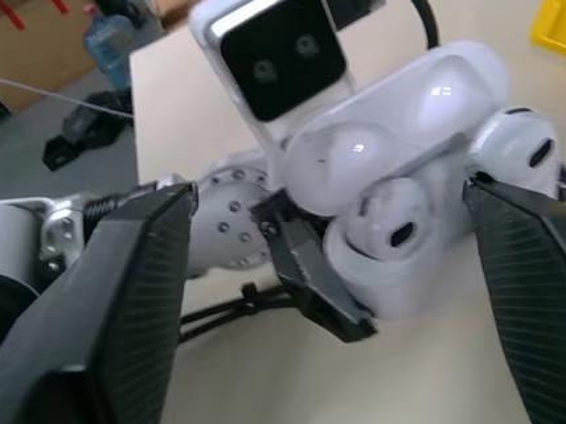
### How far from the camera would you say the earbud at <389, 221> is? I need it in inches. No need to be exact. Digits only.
5

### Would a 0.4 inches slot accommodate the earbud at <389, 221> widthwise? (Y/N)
N

